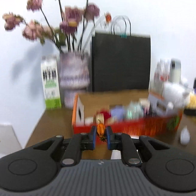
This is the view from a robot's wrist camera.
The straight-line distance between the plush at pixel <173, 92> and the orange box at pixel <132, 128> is 5.3in.
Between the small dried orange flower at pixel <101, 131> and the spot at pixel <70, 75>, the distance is 13.1in.
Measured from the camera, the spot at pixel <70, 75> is 16.8in away.
